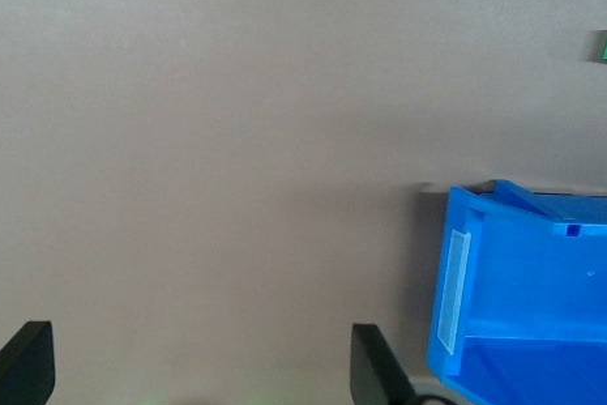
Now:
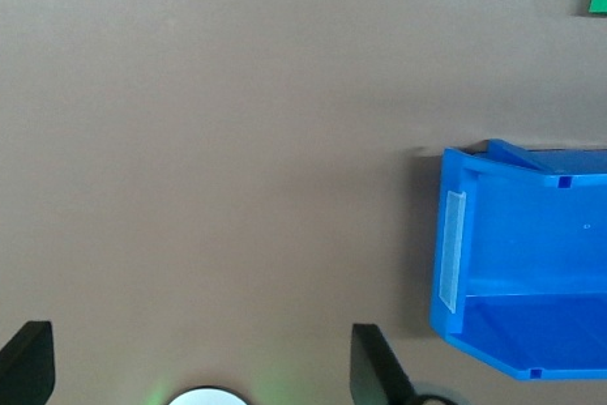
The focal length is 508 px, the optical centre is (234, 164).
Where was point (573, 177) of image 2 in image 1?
[582, 225]
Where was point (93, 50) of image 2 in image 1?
[102, 65]
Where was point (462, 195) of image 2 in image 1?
[467, 235]
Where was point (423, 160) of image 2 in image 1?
[428, 196]
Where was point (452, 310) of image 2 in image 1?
[450, 351]
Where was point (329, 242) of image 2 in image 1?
[328, 273]
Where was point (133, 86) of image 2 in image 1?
[140, 104]
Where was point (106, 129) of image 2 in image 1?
[109, 145]
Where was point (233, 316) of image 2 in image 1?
[225, 343]
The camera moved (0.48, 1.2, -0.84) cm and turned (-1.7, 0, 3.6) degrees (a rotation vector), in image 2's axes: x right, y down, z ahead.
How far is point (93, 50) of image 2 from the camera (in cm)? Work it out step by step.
Same point in image 1: (102, 65)
Lens distortion: small
Corrected for the turn = (102, 65) rotated by (1.7, 0, -3.6) degrees = (95, 58)
Parallax in y = 58 - 50 = 8 px, too small to triangulate
Depth ~ 62.3 cm
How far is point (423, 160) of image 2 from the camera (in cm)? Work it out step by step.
Same point in image 1: (428, 196)
Lens distortion: small
Corrected for the turn = (428, 196) rotated by (1.7, 0, -3.6) degrees = (429, 169)
Parallax in y = 169 - 160 = 9 px, too small to triangulate
Depth ~ 65.0 cm
